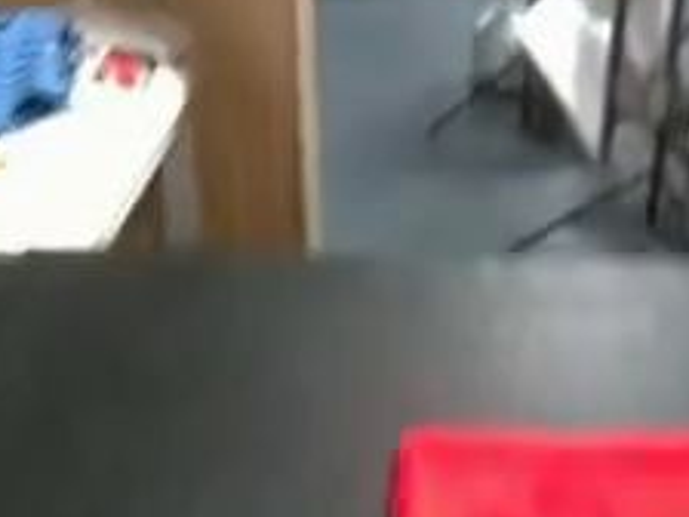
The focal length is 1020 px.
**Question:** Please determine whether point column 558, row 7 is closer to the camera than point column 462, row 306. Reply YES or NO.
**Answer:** NO

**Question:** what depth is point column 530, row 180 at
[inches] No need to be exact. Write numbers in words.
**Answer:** One hundred eighteen inches

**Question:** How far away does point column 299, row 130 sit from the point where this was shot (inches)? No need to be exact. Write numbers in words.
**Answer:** Forty-two inches

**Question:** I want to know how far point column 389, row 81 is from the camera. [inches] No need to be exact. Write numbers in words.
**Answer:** One hundred fifty-six inches

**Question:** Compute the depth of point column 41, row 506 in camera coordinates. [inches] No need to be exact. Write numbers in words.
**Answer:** Seventeen inches

